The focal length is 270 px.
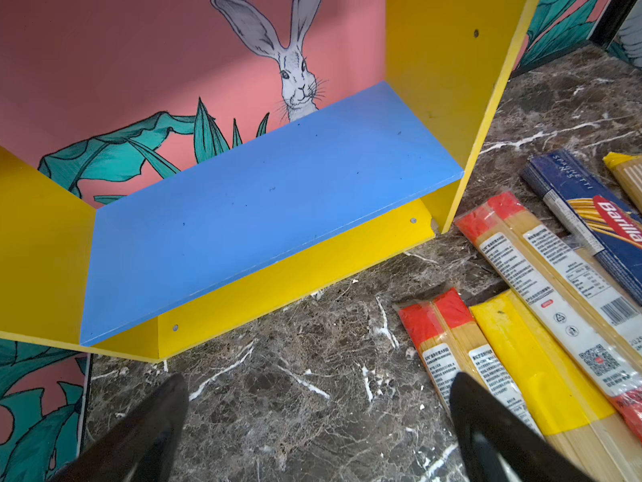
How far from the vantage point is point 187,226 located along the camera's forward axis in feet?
1.192

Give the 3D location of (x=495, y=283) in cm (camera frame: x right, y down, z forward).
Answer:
(24.9, 5.6, 39.2)

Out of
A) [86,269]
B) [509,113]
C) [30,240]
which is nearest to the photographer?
[30,240]

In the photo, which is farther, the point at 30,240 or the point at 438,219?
the point at 438,219

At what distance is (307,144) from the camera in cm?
38.6

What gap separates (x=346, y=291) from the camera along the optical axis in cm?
43.1

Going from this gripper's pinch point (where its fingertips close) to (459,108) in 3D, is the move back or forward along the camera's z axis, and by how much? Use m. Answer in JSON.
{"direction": "forward", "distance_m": 0.184}

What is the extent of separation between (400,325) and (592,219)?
0.935ft

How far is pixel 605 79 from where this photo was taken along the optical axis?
51.4cm

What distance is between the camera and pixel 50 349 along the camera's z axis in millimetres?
458

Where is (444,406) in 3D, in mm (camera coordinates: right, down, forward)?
(146, 182, 327)

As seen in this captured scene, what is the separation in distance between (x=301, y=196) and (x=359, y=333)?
204mm

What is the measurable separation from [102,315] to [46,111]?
0.955 ft

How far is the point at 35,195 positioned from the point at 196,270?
8.54 inches

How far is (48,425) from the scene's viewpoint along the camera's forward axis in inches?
16.55

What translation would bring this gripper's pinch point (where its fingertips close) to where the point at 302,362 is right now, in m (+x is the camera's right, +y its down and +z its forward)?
(-0.025, 0.116, 0.301)

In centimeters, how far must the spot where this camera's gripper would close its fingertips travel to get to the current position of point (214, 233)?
29.4

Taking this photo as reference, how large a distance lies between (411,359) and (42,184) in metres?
0.528

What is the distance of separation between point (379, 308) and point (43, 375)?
0.548m

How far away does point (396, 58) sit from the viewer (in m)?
0.361

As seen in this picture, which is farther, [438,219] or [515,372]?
[438,219]

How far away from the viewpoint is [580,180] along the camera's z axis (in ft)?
1.283

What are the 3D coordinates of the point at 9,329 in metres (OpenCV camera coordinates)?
(-0.296, 0.078, 0.253)

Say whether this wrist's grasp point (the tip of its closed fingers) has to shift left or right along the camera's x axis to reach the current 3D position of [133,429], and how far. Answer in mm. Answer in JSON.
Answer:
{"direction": "left", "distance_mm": 45}

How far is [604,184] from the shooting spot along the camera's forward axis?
42.5cm

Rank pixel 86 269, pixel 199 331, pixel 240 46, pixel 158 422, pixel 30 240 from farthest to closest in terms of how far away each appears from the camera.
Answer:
pixel 199 331 > pixel 240 46 > pixel 86 269 > pixel 30 240 > pixel 158 422
